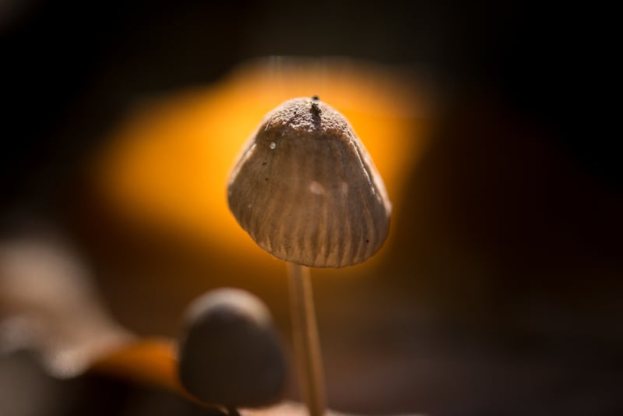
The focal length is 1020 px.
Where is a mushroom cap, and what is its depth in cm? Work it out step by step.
Pixel: (310, 188)
Edges: (265, 119), (358, 262)
Size in the image = √((358 − 265)² + (262 − 119)²) = 171 px
Physical size ≈ 1.4 cm
Distance = focal length × physical size / size in the image = 1020 × 1.4 / 171 = 8.4 cm
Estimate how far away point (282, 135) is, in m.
0.09
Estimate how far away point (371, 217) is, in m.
0.09
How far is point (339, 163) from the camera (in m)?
0.09
